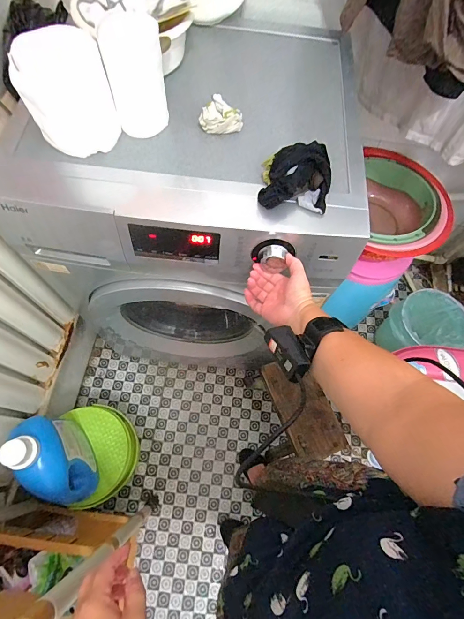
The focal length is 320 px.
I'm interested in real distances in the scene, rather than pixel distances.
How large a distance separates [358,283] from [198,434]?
760 millimetres

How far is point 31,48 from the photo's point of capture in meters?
0.42

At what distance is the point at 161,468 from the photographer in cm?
112.6

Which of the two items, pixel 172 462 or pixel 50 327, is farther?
pixel 172 462

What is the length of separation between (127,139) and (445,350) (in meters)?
0.92

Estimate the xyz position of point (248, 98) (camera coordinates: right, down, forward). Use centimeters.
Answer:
(3.0, -38.6, 59.3)

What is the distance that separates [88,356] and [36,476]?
633 millimetres

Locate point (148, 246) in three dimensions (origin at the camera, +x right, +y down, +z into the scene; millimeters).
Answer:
(-134, -101, 522)

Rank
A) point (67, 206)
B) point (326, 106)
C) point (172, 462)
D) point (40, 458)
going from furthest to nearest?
point (172, 462)
point (40, 458)
point (326, 106)
point (67, 206)

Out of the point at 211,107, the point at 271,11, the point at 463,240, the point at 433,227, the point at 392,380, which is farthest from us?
the point at 463,240

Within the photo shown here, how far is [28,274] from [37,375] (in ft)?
0.91

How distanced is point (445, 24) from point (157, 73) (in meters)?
0.43

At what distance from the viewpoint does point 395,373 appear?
30.6 centimetres

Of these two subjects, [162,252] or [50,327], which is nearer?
[162,252]

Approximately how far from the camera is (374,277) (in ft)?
3.30

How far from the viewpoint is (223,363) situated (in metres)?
1.28

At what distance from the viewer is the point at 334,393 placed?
1.159 feet

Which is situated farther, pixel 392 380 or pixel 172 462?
pixel 172 462

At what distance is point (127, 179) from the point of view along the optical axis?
50.3 cm

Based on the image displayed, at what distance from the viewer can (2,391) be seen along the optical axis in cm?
76.2

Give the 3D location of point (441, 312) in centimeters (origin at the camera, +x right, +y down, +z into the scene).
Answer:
(76.5, 1.1, 118.5)

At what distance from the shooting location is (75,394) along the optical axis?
1.19 m

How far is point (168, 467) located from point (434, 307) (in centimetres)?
112.1
